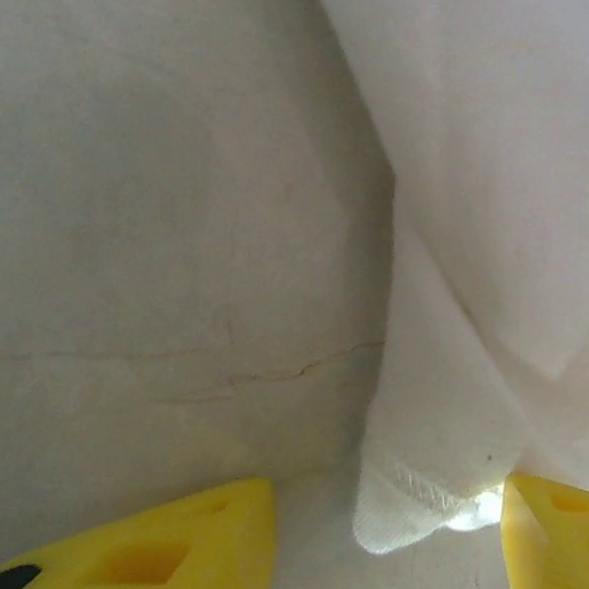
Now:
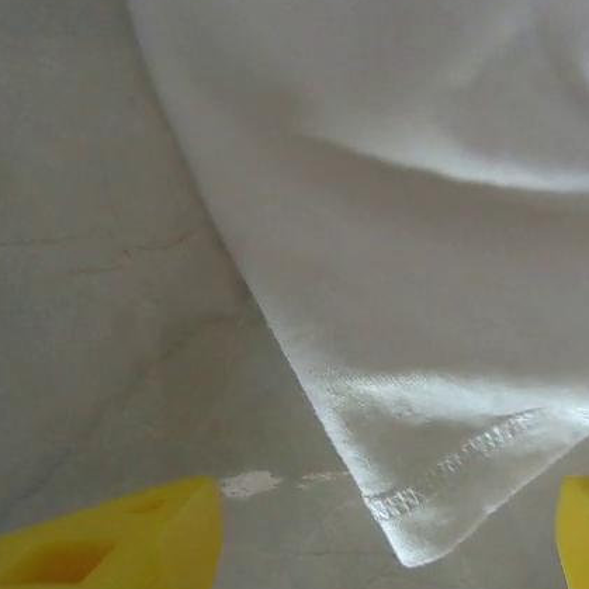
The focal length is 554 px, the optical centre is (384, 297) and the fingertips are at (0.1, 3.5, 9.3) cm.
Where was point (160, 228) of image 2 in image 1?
[283, 356]
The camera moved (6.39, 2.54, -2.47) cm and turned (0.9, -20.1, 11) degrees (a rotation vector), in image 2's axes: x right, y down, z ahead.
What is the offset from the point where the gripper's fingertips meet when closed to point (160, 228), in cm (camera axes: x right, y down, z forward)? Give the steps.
In image 1: (283, 356)
Lens distortion: small
With the camera's turn undone = (283, 356) rotated by (-0.9, 20.1, -11) degrees = (492, 364)
Shift in x = 492 - 160 = 332 px
Pixels from centre = 492 - 384 = 108 px
Depth = (focal length * move right - pixels from centre * move ahead) / shift = (554 * 6.39 - 108 * (-2.47)) / 332 = (3540.06 - (-266.76)) / 332 = 3806.82 / 332 = 11.5 cm
Right of the camera = (x - centre x) * depth / focal length = (160 - 384) * 11.5 / 554 = -4.6 cm
Down from the camera = (y - centre y) * depth / focal length = (228 - 297) * 11.5 / 554 = -1.4 cm
From the fingertips = (right, down, depth) - fingertips = (-4.6, -1.4, 11.5) - (0.1, 3.5, 9.3) = (-4.7, -4.9, 2.2) cm
Between the fingers? no
